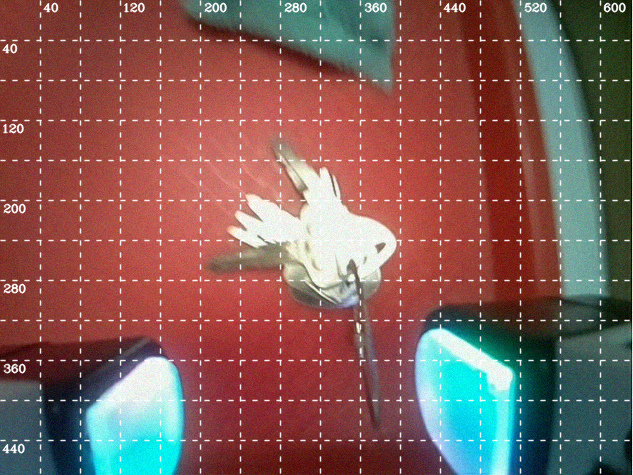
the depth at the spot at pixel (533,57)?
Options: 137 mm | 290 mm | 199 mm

137 mm

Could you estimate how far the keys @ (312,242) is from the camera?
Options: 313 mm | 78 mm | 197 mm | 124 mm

124 mm

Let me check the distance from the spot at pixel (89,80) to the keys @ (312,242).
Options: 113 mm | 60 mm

113 mm

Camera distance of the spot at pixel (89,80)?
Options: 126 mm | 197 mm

126 mm

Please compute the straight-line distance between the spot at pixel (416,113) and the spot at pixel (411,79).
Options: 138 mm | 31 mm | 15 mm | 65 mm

15 mm

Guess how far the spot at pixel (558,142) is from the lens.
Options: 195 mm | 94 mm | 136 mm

136 mm

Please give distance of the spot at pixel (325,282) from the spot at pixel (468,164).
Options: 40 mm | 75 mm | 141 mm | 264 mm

75 mm

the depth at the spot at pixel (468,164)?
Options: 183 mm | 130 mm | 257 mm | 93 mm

130 mm

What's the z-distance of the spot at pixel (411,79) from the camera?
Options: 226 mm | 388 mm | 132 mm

132 mm

